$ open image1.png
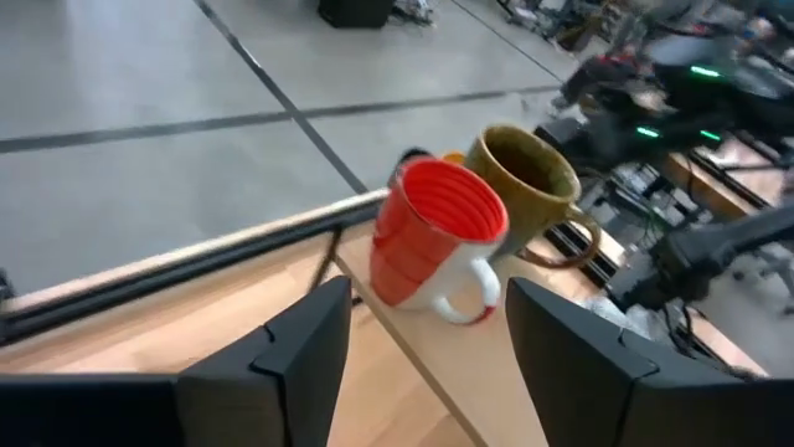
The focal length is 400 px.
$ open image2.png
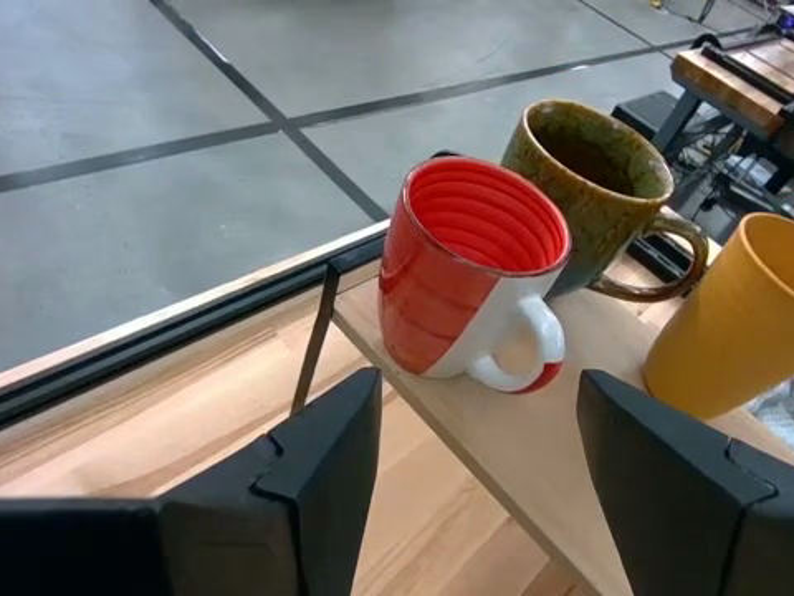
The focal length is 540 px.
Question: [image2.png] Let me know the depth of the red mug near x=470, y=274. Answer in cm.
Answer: 23.2

